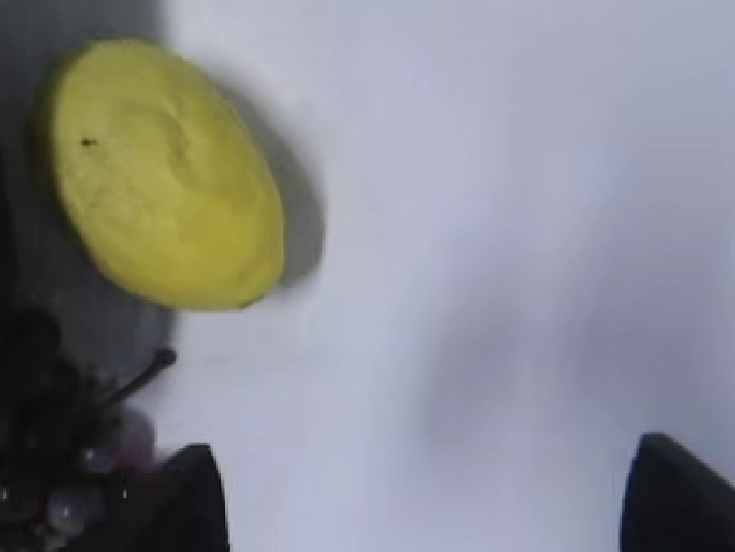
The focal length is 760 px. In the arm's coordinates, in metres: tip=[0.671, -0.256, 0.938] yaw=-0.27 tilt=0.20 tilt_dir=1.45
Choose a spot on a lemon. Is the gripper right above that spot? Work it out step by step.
Lemon: pixel (165, 174)
Where the gripper would land: (432, 318)
Gap right in the picture: about -0.068 m
Gap up in the picture: about 0.050 m
Picture right, in the arm's axes = (cos(yaw), sin(yaw)) = (cos(-0.27), sin(-0.27)) = (0.964, -0.267)
Picture up, in the arm's axes = (-sin(yaw), cos(yaw)) = (0.267, 0.964)
Move = gap right * picture right + gap up * picture up = -0.068 * (0.964, -0.267) + 0.050 * (0.267, 0.964) = (-0.052, 0.066) m
Target = tip + move = (0.671, -0.256) + (-0.052, 0.066) = (0.619, -0.190) m
Length of the move = sqrt((-0.052)^2 + 0.066^2) = 0.084 m
Lined up (within 0.02 m)? 0.084 >= 0.02, so no
